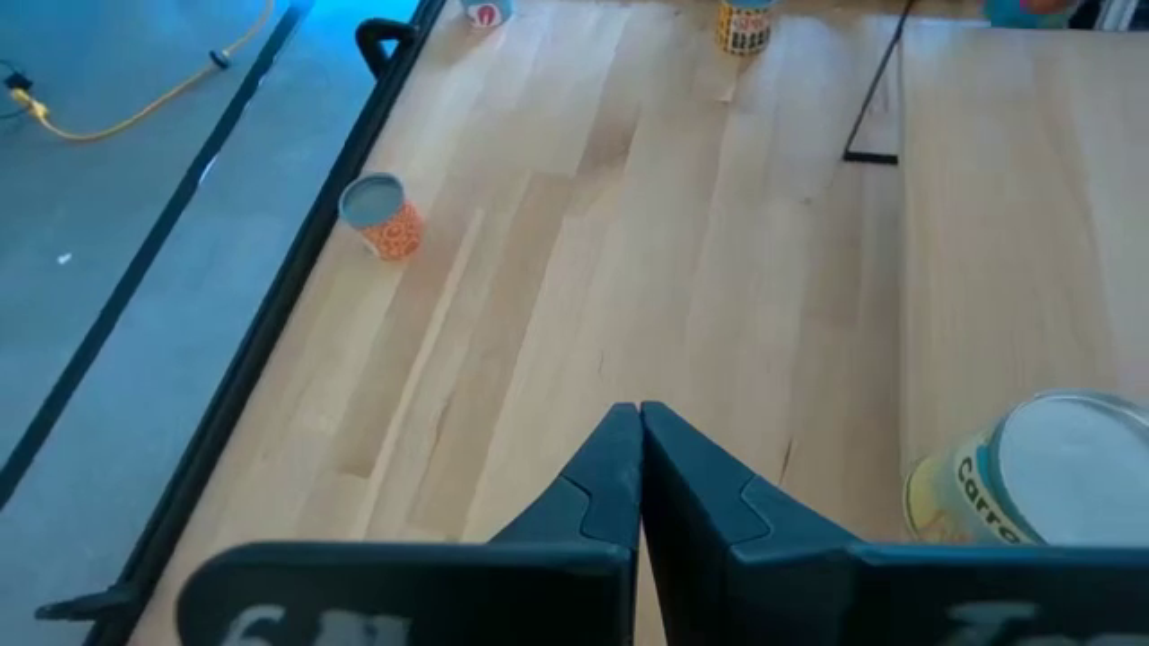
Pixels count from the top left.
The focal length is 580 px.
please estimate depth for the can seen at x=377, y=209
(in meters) roughly 0.548 meters
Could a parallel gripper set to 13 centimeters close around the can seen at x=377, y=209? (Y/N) Y
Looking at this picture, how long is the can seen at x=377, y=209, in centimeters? roughly 8.4 centimeters
